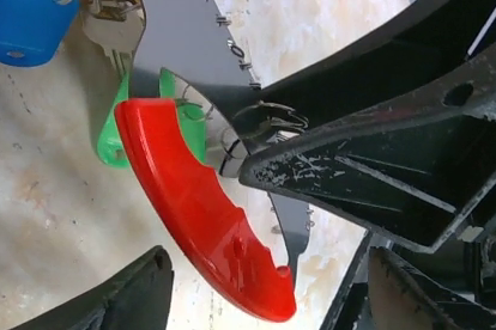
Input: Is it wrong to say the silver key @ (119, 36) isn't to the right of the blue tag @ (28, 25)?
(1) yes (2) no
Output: (1)
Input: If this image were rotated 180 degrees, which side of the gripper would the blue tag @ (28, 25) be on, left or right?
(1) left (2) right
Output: (2)
